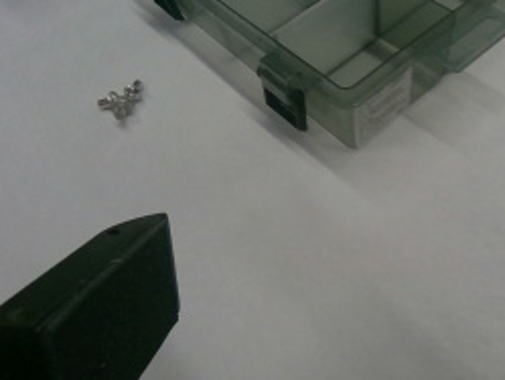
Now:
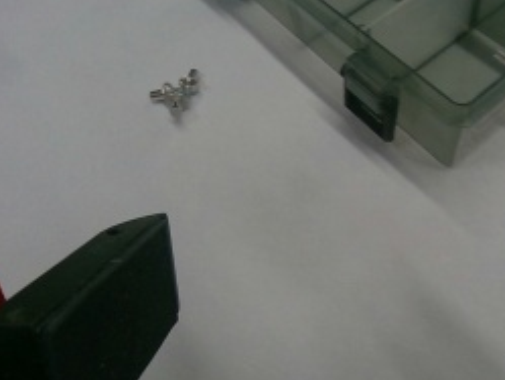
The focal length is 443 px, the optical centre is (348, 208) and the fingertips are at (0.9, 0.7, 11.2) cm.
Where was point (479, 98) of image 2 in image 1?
[362, 82]
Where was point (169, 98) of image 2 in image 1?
[115, 105]
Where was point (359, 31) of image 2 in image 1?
[268, 37]
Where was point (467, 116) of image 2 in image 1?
[356, 99]
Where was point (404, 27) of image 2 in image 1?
[310, 34]
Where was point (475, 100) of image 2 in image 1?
[358, 84]
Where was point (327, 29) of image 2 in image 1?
[248, 40]
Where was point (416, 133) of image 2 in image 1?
[326, 122]
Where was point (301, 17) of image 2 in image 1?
[228, 32]
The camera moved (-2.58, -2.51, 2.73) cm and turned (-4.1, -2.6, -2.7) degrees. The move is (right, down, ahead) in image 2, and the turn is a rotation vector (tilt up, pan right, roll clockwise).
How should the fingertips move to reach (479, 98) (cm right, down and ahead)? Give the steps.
Same point in image 1: (362, 82)
Lens distortion: small
With the camera's turn undone = (362, 82) rotated by (4.1, 2.6, 2.7) degrees = (390, 48)
Disparity in x = 390 − 479 = -89 px
Pixels from centre = 390 − 348 = 42 px
Depth = (focal length × move right − pixels from centre × move ahead) ÷ disparity = (443 × (-2.58) − 42 × 2.73) ÷ (-89) = (-1142.94 − 114.66) ÷ (-89) = -1257.6 ÷ (-89) = 14.1 cm
Right of the camera = (x − centre x) × depth ÷ focal length = (479 − 348) × 14.1 ÷ 443 = 4.2 cm
Down from the camera = (y − centre y) × depth ÷ focal length = (98 − 208) × 14.1 ÷ 443 = -3.5 cm
Offset = (right, down, depth) − fingertips = (4.2, -3.5, 14.1) − (0.9, 0.7, 11.2) = (3.3, -4.2, 2.9) cm
Between the fingers? no
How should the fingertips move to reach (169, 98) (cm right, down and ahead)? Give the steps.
Same point in image 1: (115, 105)
Lens distortion: small
With the camera's turn undone = (115, 105) rotated by (4.1, 2.6, 2.7) degrees = (142, 63)
Disparity in y = 63 − 98 = -35 px
Pixels from centre = 63 − 208 = -145 px
Depth = (focal length × move down − pixels from centre × move ahead) ÷ disparity = (443 × (-2.51) − (-145) × 2.73) ÷ (-35) = (-1111.93 − (-395.85)) ÷ (-35) = -716.08 ÷ (-35) = 20.5 cm
Right of the camera = (x − centre x) × depth ÷ focal length = (169 − 348) × 20.5 ÷ 443 = -8.3 cm
Down from the camera = (y − centre y) × depth ÷ focal length = (98 − 208) × 20.5 ÷ 443 = -5.1 cm
Offset = (right, down, depth) − fingertips = (-8.3, -5.1, 20.5) − (0.9, 0.7, 11.2) = (-9.2, -5.8, 9.3) cm
Between the fingers? no
